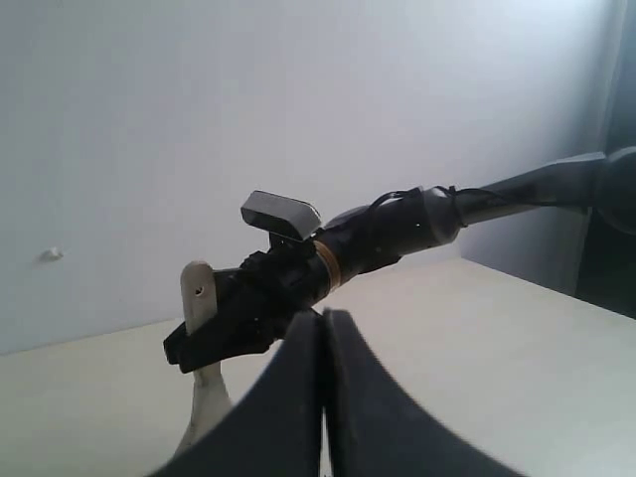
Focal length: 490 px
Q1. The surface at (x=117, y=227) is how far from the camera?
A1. around 694 mm

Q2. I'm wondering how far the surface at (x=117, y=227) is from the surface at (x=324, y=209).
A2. around 352 mm

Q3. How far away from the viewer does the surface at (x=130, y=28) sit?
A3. around 660 mm

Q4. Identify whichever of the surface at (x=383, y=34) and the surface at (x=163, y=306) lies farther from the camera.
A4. the surface at (x=383, y=34)

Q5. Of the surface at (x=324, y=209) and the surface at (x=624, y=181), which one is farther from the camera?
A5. the surface at (x=324, y=209)

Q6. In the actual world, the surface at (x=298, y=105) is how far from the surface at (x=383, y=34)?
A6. around 221 mm

